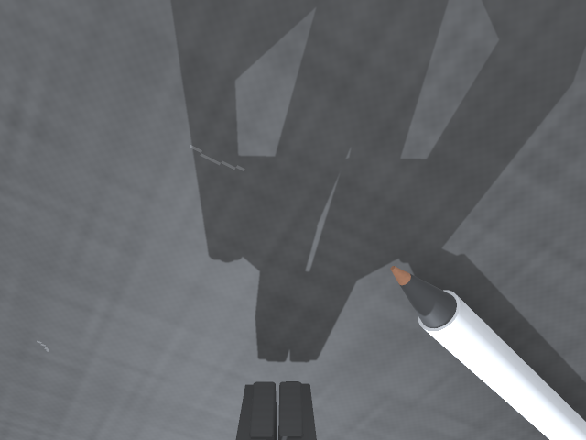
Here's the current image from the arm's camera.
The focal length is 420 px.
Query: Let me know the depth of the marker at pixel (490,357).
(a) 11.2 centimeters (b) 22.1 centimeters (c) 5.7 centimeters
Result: a
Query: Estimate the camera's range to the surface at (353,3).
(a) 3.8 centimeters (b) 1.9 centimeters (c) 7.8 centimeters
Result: c
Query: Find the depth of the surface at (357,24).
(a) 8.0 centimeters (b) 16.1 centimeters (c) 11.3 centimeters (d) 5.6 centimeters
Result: a
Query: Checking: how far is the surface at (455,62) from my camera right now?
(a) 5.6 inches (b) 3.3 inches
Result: b
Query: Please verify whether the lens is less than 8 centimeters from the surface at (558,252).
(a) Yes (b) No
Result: b
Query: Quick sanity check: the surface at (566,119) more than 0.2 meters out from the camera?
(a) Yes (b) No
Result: b
